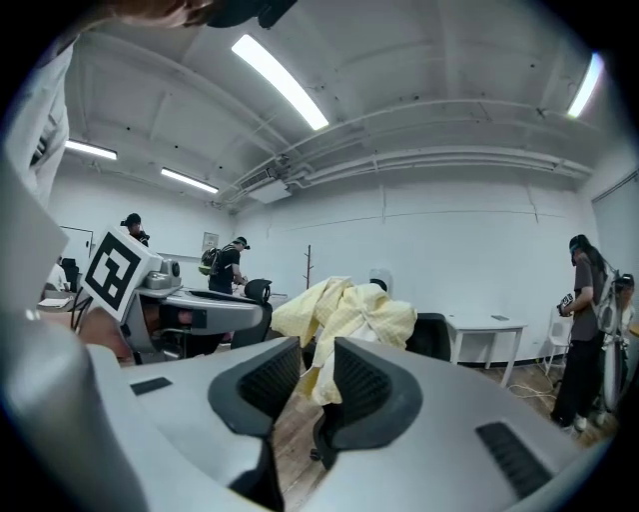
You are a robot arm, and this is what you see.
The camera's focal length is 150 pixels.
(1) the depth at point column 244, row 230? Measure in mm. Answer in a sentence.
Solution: The camera sees point column 244, row 230 at a depth of 3979 millimetres.
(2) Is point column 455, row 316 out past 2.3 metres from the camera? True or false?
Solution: False.
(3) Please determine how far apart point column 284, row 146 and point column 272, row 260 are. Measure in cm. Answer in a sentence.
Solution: Between point column 284, row 146 and point column 272, row 260, the distance is 225.8 centimetres.
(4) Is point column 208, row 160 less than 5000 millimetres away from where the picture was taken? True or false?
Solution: True.
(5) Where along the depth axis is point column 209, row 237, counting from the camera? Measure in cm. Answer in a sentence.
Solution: The camera is separated from point column 209, row 237 by 358.0 centimetres.
